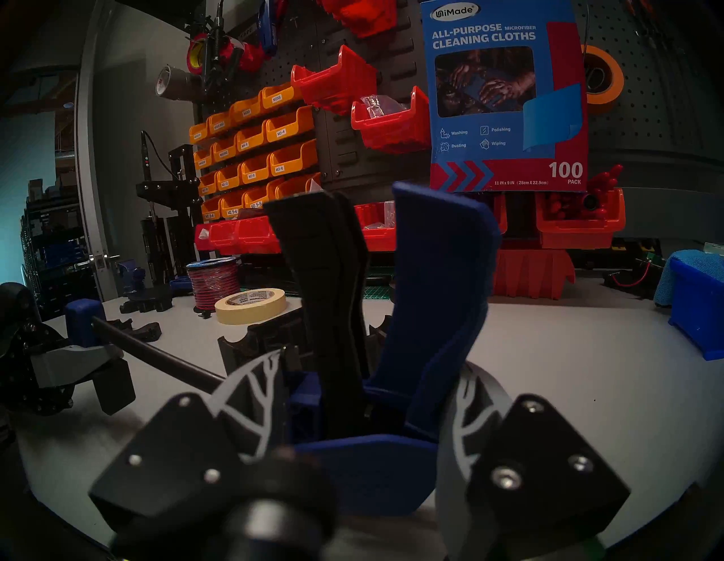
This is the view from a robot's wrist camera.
Along the viewing direction, how far away is the spot at x=603, y=340? Report lengths in inches. Answer: Around 9.6 inches.
Where along the depth axis is the spot at x=121, y=160, counting from the camera? Report lengths in inches. Answer: About 49.8 inches from the camera.
The spot at x=241, y=275 — depth? Report lengths in inches. Answer: 27.0 inches from the camera.
Give me the depth of the spot at x=504, y=338. Report lengths in inches. Answer: Estimated at 11.2 inches.
For the log: distance between the spot at x=600, y=216 and the spot at x=121, y=160? Report lengths in inches. Answer: roughly 75.8 inches
